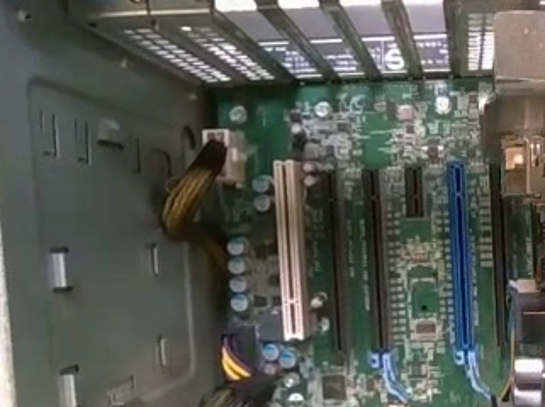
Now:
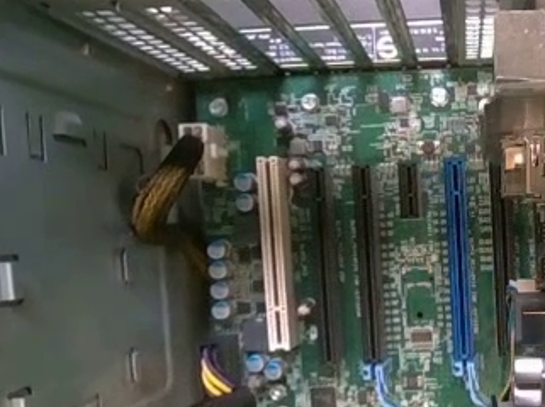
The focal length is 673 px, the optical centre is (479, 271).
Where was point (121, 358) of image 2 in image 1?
[151, 344]
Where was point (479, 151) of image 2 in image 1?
[480, 156]
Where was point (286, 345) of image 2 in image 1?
[299, 334]
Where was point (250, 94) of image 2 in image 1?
[267, 102]
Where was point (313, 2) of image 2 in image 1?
[329, 19]
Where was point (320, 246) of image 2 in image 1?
[331, 244]
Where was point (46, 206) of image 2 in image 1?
[90, 203]
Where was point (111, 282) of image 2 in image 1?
[143, 274]
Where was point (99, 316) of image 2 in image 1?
[133, 304]
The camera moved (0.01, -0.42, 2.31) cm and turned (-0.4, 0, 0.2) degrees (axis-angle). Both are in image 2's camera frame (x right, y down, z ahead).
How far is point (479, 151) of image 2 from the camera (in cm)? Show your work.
Same point in image 1: (480, 156)
Lens distortion: small
Corrected for the turn = (480, 156) rotated by (0.4, 0, -0.2) degrees = (480, 151)
Parallax in x = 480 - 479 = 1 px, too small to triangulate
Estimated depth ≈ 30.3 cm
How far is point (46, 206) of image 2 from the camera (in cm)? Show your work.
Same point in image 1: (90, 203)
Lens distortion: too large to triangulate
Estimated depth ≈ 20.5 cm
